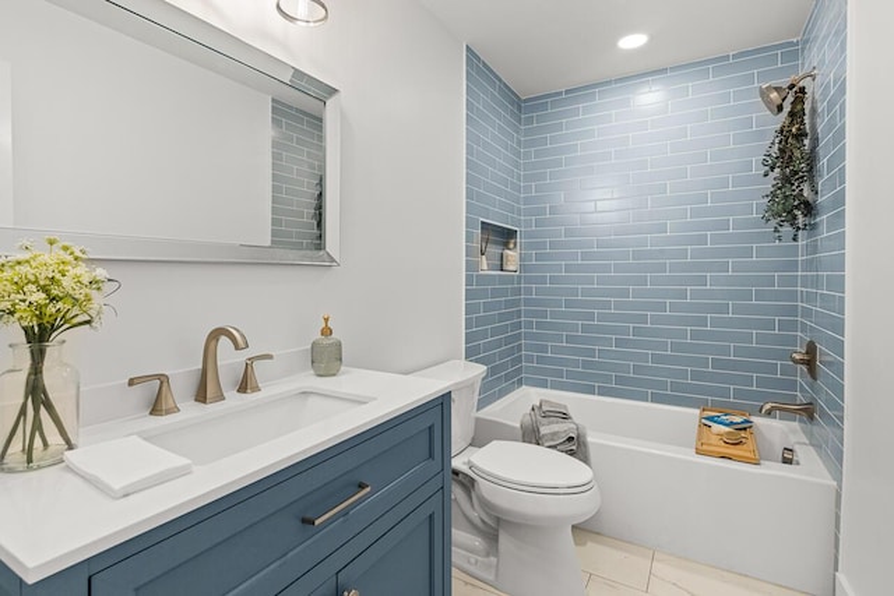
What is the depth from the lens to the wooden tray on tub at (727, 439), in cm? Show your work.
Edges: (695, 438), (756, 438)
Actual size across the view ≈ 28.7 cm
Apparent size = 756 - 695 = 61 px
Focal length ≈ 460 px
Distance = focal length × actual size / apparent size = 460 × 28.7 / 61 = 216.4 cm
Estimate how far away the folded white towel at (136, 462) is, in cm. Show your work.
Edges: (64, 455), (193, 467)
Actual size across the view ≈ 21.0 cm
Apparent size = √((193 - 64)² + (467 - 455)²) = 130 px
Distance = focal length × actual size / apparent size = 460 × 21.0 / 130 = 74.3 cm
